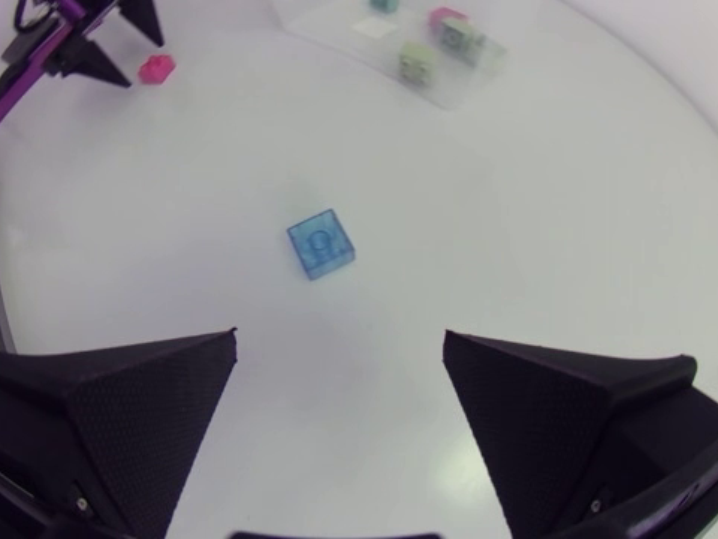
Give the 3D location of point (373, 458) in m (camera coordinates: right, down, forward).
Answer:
(0.010, 0.114, 0.182)

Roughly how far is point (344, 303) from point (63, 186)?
32.2 cm

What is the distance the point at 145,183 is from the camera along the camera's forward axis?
0.803ft

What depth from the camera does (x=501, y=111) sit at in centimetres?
26.4

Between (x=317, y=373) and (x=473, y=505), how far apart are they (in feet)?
0.441

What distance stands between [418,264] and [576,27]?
469 mm

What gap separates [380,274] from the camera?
0.716 feet

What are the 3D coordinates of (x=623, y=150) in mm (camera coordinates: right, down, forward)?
(273, -116, 255)

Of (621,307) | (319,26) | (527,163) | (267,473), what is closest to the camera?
(267,473)

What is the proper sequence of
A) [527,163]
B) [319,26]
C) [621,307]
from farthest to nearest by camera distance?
[319,26] > [527,163] > [621,307]

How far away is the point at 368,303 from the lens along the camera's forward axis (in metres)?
0.213

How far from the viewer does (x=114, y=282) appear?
218 millimetres

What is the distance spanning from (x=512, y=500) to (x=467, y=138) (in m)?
0.255

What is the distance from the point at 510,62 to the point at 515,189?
0.172m

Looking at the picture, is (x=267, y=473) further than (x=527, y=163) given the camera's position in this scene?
No

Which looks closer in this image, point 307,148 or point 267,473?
point 267,473

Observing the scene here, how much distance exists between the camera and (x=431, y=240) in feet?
0.739

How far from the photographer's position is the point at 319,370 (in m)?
0.200

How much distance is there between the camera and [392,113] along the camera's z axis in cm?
26.1

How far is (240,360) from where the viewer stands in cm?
20.1

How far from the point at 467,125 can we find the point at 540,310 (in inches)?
6.31

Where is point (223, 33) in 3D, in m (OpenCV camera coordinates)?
(-0.161, -0.282, 0.313)
